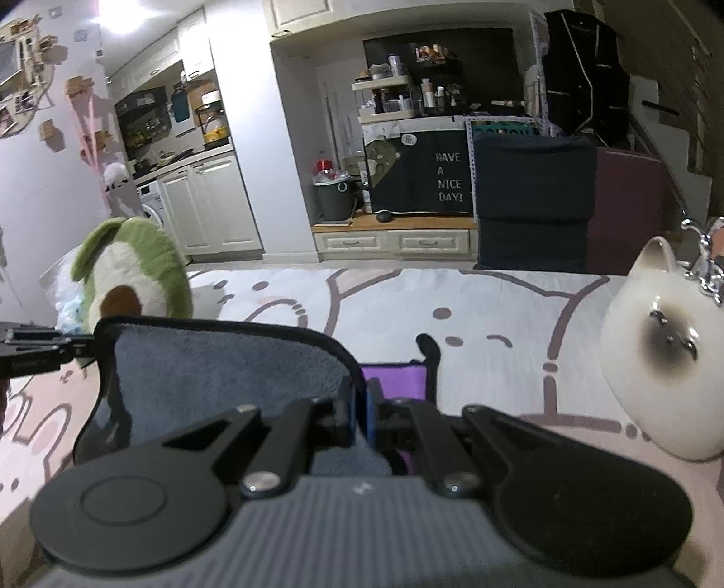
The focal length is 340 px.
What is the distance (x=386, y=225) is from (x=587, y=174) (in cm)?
132.6

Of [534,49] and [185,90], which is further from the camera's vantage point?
[185,90]

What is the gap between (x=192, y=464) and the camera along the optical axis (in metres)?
0.057

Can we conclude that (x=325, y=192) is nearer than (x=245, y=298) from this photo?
No

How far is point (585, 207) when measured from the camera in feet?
2.645

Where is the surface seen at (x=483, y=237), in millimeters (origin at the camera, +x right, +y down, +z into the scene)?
(368, -210, 958)

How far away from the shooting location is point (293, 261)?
2.311 m

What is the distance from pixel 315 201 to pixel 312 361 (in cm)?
209.2

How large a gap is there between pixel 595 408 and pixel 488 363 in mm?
104

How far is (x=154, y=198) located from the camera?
236.1 cm

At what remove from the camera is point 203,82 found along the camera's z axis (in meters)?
1.904

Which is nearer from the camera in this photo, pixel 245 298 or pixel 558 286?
pixel 558 286

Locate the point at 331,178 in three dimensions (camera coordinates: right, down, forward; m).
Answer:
(-0.193, -0.810, 2.009)

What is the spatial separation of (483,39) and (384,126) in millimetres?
875

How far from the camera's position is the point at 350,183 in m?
2.045

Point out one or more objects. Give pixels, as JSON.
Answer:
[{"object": "white ceramic cat", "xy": [665, 358]}]

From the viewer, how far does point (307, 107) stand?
189.3cm

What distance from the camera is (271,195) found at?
2.048m
